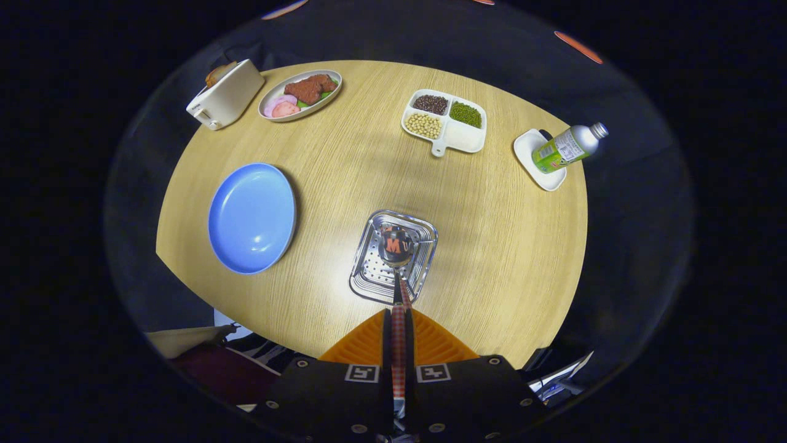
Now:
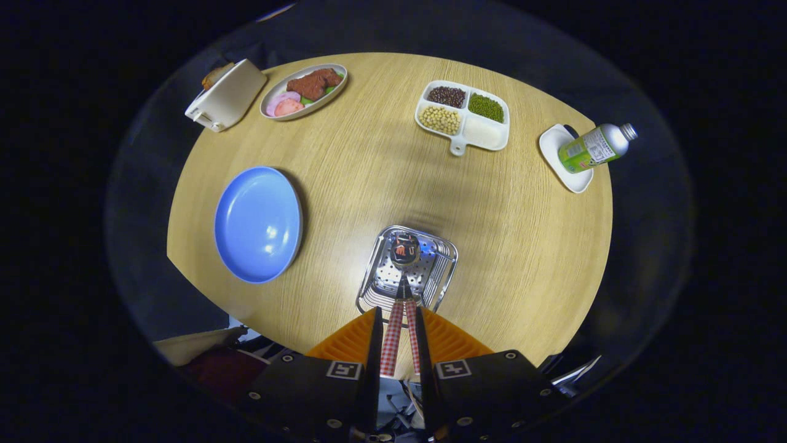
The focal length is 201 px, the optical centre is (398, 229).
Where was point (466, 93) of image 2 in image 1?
[448, 101]
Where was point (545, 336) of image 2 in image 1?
[530, 327]
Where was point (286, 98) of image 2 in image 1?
[283, 101]
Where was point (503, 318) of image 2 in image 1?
[485, 306]
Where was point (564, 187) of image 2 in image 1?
[537, 186]
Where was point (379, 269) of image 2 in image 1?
[366, 258]
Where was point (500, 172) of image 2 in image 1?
[477, 172]
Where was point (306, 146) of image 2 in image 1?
[301, 146]
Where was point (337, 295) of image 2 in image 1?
[327, 285]
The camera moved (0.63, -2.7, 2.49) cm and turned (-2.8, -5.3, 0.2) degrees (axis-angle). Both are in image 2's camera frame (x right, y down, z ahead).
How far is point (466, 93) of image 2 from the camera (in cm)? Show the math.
Same point in image 1: (448, 101)
Lens distortion: too large to triangulate
Depth ≈ 25.7 cm
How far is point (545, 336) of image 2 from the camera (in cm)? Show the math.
Same point in image 1: (530, 327)
Lens distortion: too large to triangulate
Depth ≈ 24.0 cm
